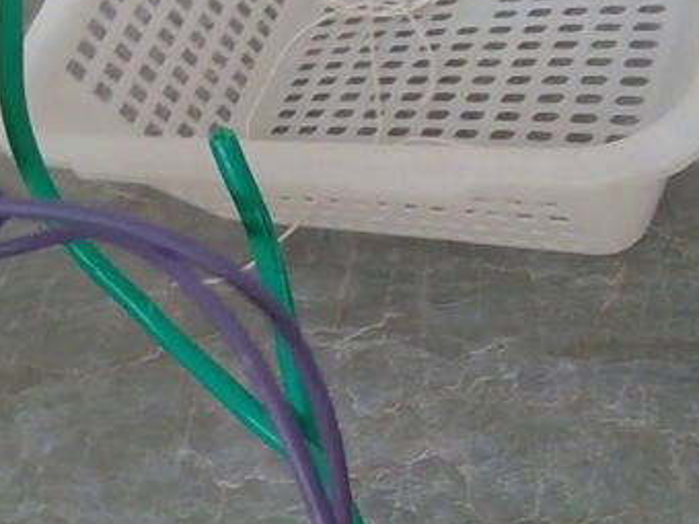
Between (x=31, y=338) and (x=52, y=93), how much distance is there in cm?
13.4

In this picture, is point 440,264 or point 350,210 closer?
point 350,210

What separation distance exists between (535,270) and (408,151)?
108mm

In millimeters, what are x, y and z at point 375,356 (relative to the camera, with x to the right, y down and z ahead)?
(10, 37, 310)

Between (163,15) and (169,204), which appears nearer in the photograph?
(163,15)

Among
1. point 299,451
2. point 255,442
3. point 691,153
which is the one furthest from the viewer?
point 255,442

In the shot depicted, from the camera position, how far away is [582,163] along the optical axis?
189mm

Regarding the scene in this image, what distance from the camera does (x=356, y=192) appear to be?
21.9 cm

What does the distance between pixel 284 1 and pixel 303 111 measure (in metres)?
0.07

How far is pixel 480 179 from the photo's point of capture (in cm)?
20.0

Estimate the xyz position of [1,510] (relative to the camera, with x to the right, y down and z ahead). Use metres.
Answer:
(-0.151, 0.108, 0.347)

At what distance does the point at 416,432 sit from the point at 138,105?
0.594 ft

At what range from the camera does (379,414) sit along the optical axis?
0.30 metres

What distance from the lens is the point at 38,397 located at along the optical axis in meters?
0.37

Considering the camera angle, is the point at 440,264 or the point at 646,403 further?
the point at 440,264

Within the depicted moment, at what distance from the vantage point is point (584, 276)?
0.954ft

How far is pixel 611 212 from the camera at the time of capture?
0.24 m

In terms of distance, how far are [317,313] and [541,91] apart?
0.13m

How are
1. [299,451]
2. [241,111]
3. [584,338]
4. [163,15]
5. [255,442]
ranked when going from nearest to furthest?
[299,451] → [584,338] → [255,442] → [163,15] → [241,111]

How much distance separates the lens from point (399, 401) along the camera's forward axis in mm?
296

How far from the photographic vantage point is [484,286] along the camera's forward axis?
306 mm

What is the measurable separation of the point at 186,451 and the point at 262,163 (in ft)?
0.47

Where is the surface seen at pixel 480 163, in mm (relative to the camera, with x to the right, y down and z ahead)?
(33, -25, 201)
